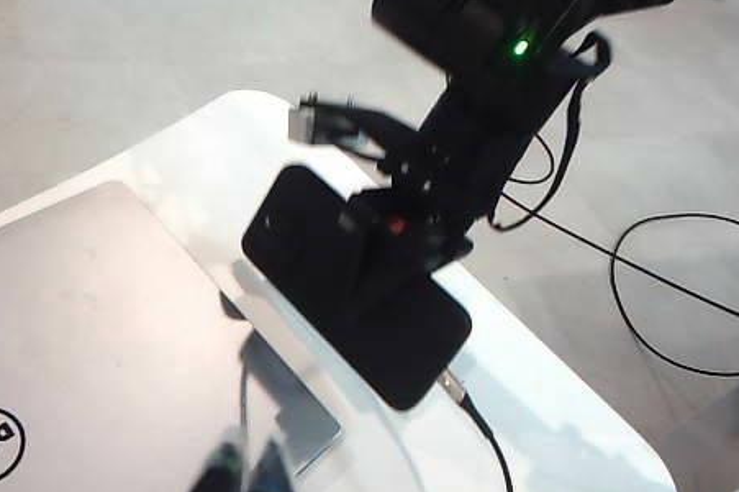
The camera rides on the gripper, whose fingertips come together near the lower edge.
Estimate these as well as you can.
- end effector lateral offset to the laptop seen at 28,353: 0.154 m to the left.
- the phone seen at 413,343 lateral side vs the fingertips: Right.
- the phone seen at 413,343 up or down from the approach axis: Down.
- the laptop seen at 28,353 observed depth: 0.412 m.
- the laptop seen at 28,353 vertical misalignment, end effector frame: 0.208 m down.
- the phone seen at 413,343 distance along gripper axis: 0.282 m.
